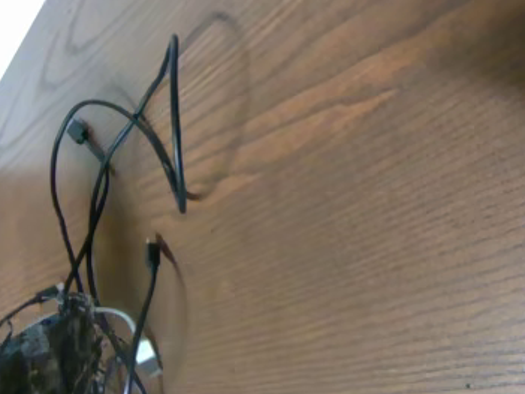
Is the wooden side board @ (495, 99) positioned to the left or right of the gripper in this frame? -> right
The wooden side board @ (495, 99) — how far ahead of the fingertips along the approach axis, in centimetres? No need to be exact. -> 12 cm
